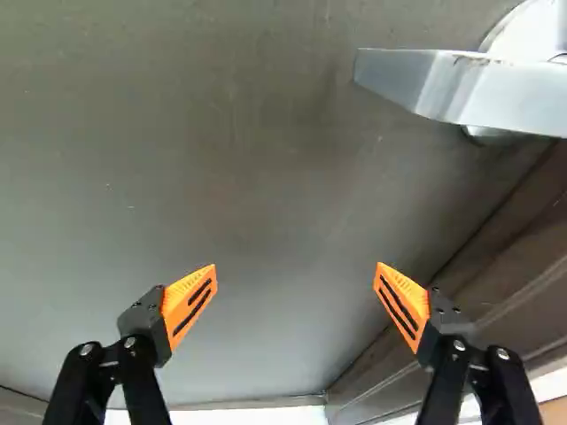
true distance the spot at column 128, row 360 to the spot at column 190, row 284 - 0.056 metres
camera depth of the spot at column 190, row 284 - 0.149 metres
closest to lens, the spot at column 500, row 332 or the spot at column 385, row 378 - The spot at column 500, row 332
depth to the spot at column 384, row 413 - 0.400 metres
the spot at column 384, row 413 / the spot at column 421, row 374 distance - 0.185 metres
